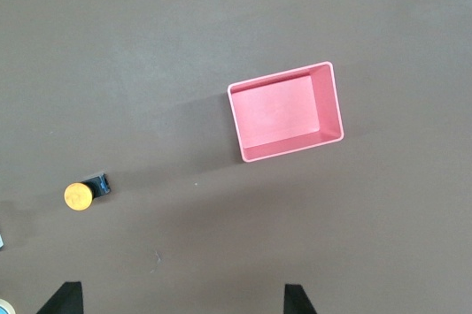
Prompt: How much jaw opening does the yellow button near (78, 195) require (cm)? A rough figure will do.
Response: 4

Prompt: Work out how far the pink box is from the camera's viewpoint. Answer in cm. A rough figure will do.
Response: 53

